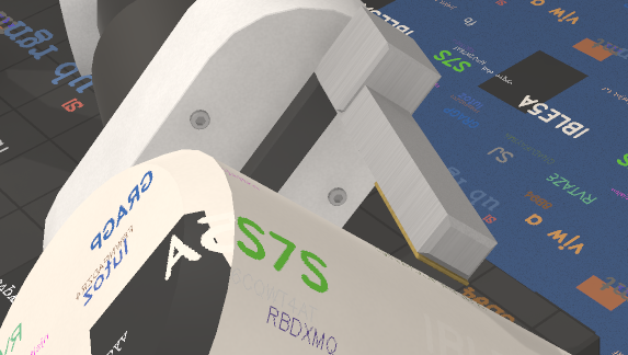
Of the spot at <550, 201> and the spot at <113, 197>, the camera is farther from the spot at <550, 201>.
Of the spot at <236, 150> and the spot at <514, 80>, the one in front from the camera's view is the spot at <236, 150>.
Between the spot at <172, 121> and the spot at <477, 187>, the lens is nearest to the spot at <172, 121>.
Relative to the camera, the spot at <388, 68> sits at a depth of 13 inches.
